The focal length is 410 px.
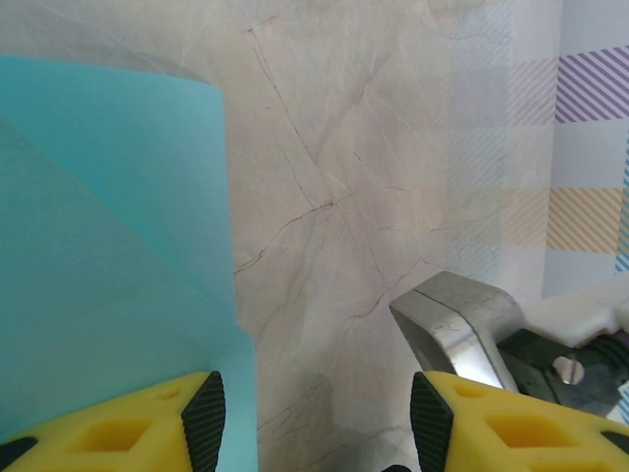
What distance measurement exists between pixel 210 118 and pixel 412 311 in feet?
0.241

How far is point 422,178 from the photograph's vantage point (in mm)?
197

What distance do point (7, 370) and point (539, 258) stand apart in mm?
535

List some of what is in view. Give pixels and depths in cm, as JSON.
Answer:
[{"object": "sheet", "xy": [92, 259], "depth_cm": 7.5}, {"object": "bench", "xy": [381, 145], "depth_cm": 16.2}, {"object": "grey metal bracket", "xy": [453, 325], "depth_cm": 9.8}]

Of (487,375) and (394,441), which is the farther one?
(394,441)

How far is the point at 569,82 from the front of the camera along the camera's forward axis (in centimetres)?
54.0

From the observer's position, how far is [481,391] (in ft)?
0.251

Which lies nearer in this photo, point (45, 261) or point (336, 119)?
point (45, 261)

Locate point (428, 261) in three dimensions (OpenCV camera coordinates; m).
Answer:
(0.059, 0.013, 0.211)

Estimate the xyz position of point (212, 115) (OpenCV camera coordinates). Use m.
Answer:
(-0.024, -0.028, 0.095)

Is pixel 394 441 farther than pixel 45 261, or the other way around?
pixel 394 441

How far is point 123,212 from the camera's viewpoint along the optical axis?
0.260ft

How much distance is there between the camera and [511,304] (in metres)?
0.097

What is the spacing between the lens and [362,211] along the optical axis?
15.4 centimetres

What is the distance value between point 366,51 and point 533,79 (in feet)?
1.029

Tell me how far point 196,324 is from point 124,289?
0.067 ft

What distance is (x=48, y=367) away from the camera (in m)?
0.070

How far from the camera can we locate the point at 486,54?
26.3 centimetres
